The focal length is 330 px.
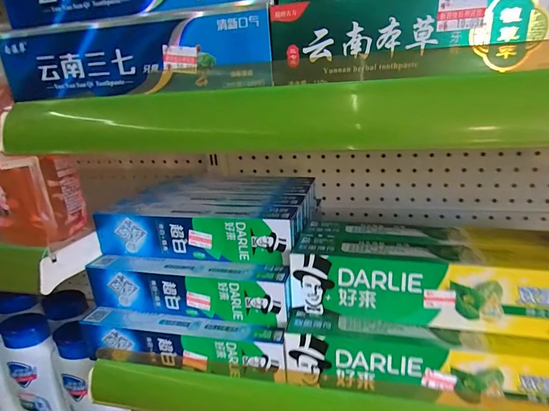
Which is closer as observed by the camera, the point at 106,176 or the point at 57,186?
the point at 57,186

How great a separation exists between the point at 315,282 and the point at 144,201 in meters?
0.20

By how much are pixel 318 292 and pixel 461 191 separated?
0.37 meters

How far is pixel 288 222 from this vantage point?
0.28m

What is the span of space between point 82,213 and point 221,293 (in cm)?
16.7

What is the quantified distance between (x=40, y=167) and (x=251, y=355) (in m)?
0.25

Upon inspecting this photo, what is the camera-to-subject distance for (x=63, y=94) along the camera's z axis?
237mm

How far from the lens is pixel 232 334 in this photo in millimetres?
288

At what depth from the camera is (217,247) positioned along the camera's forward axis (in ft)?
1.01

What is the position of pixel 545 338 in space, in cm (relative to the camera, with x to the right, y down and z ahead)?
(20.3, 10.0, 23.4)

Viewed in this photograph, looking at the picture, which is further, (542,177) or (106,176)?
(106,176)

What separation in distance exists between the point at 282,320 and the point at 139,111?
199 mm

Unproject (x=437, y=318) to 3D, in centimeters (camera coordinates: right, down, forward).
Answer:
(13.1, 9.1, 25.5)

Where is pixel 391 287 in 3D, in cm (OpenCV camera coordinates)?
(9.5, 6.6, 26.0)

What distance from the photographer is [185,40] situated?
0.673 feet

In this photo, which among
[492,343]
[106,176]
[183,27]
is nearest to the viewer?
[183,27]

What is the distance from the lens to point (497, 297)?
237 millimetres

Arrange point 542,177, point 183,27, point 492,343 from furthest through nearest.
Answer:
point 542,177 > point 492,343 > point 183,27

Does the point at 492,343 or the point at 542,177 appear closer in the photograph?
the point at 492,343

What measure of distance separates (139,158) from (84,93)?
432mm

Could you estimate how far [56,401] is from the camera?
416 mm

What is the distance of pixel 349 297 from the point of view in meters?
0.27

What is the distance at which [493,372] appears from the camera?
0.23 metres
